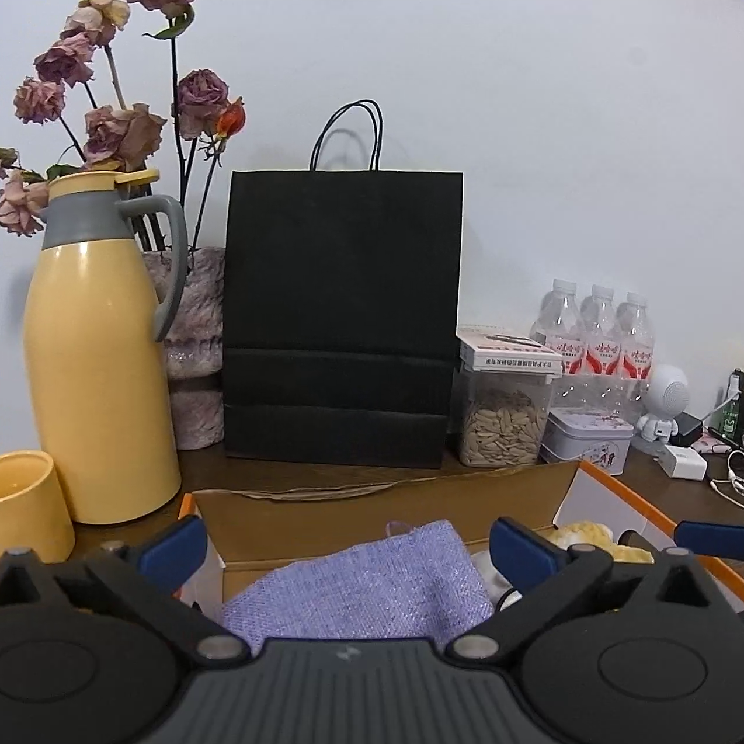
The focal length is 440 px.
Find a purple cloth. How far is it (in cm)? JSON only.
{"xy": [412, 584], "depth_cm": 20.7}
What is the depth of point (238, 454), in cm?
49.4
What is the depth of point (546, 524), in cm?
36.3
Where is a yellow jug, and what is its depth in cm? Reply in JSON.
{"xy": [97, 323], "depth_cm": 29.9}
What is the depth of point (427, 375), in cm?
45.4
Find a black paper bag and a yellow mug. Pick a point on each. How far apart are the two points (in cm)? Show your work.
Black paper bag: at (343, 266), depth ≈ 43.0 cm
Yellow mug: at (13, 503), depth ≈ 24.2 cm
Difference across the image ≈ 32.4 cm
Depth difference = 43.0 - 24.2 = 18.8 cm
Total distance = √(difference across the image² + depth difference²) = √(32.4² + 18.8²) = 37.5 cm
